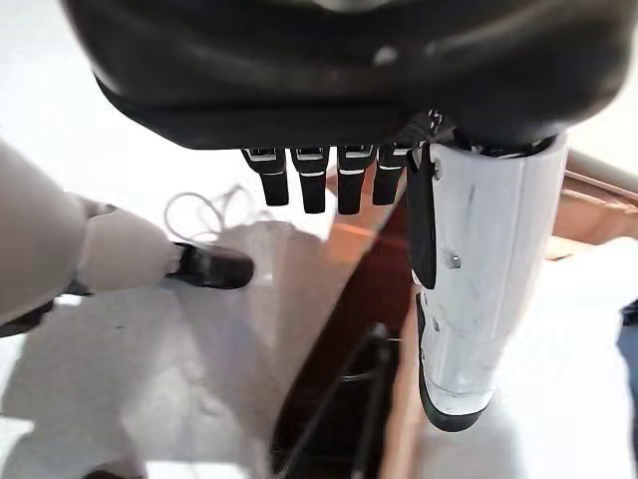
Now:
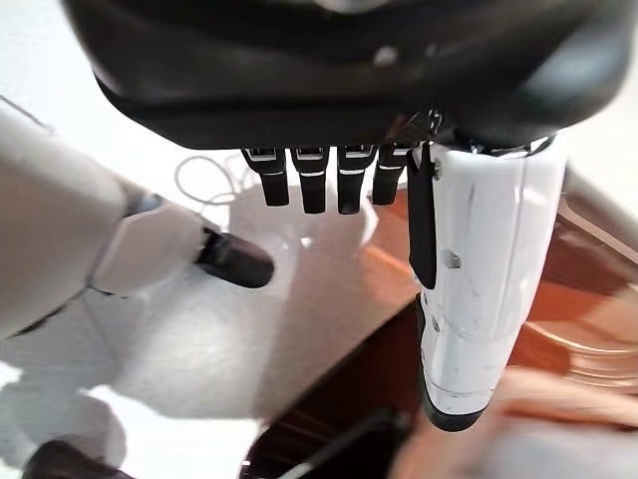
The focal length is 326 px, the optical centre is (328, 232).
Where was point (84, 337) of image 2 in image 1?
[92, 373]
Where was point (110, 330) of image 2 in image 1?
[115, 360]
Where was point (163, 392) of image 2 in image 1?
[181, 403]
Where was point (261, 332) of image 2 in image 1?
[257, 326]
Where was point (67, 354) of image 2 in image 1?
[80, 393]
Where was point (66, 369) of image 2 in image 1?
[83, 407]
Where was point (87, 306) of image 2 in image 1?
[88, 344]
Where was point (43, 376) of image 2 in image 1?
[63, 419]
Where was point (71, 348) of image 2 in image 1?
[82, 386]
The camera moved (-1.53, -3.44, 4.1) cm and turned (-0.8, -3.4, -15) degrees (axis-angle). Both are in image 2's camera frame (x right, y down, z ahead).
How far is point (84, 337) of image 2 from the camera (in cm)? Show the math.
In image 1: (92, 373)
Lens distortion: small
With the camera's turn undone = (92, 373) rotated by (0.8, 3.4, 15) degrees = (95, 302)
Disparity in y = 302 - 337 = -35 px
Pixels from centre = 302 - 232 = 70 px
Depth = (focal length * move down - pixels from centre * move ahead) / disparity = (326 * (-3.44) - 70 * 4.1) / (-35) = (-1121.44 - 287) / (-35) = -1408.44 / (-35) = 40.2 cm
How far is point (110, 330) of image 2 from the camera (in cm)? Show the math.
In image 1: (115, 360)
Lens distortion: small
With the camera's turn undone = (115, 360) rotated by (0.8, 3.4, 15) degrees = (118, 296)
Disparity in y = 296 - 330 = -34 px
Pixels from centre = 296 - 232 = 64 px
Depth = (focal length * move down - pixels from centre * move ahead) / disparity = (326 * (-3.44) - 64 * 4.1) / (-34) = (-1121.44 - 262.4) / (-34) = -1383.84 / (-34) = 40.7 cm
